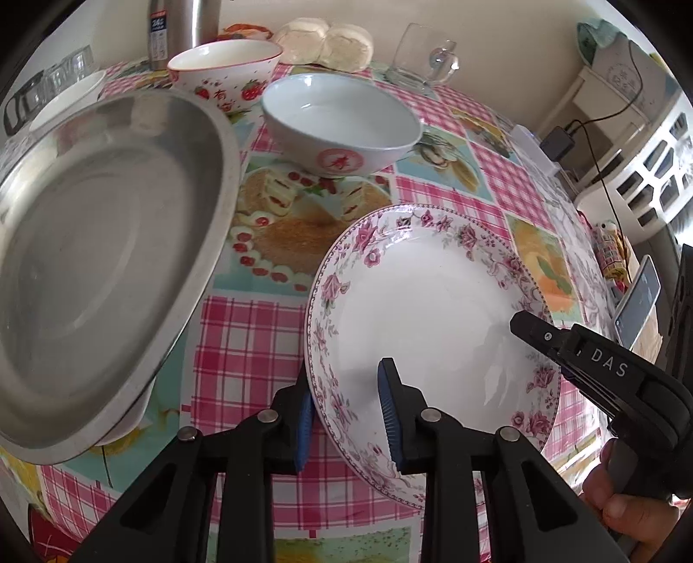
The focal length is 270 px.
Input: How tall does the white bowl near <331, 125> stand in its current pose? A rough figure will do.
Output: 5 centimetres
